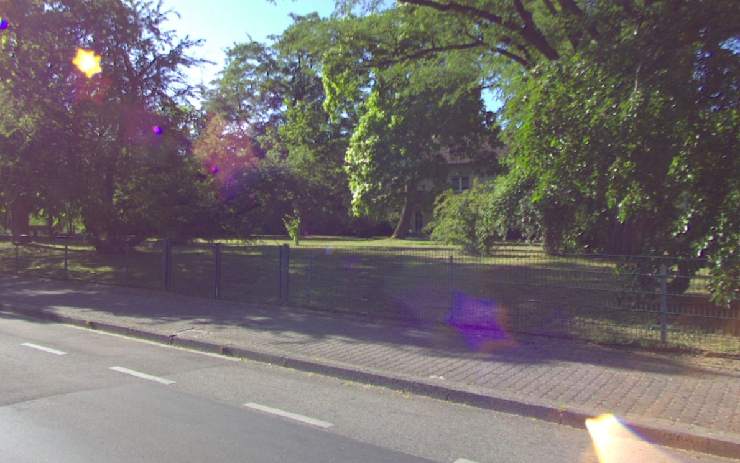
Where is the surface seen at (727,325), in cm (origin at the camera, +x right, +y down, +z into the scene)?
(412, 105, 809)

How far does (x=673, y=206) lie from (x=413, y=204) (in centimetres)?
2561

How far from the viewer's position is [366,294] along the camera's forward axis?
10.8 meters

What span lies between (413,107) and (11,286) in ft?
67.1

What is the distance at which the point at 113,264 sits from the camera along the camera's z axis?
629 inches

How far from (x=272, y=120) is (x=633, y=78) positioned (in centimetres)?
3582

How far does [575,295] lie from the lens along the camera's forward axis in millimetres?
9837

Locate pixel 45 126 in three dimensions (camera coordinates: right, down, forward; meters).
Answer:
(-6.87, -2.15, 12.19)

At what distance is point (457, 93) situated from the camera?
1146 inches

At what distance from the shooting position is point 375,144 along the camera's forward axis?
3044cm

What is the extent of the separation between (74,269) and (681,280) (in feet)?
45.0

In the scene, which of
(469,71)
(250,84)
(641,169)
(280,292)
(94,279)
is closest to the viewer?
(641,169)

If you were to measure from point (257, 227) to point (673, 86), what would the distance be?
481 inches

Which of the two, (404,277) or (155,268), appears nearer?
(404,277)

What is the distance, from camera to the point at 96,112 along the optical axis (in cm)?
1291

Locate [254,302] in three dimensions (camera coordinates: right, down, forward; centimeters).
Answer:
(-207, 124, 1093)

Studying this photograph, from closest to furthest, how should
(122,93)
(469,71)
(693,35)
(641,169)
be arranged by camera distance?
(641,169) → (693,35) → (122,93) → (469,71)

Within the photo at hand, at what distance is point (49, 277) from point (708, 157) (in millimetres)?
14045

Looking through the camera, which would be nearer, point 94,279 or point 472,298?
point 472,298

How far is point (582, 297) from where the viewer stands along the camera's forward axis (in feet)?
31.4

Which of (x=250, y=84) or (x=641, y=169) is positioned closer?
(x=641, y=169)

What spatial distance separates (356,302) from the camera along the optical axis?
10.6 m

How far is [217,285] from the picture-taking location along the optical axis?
37.0 ft
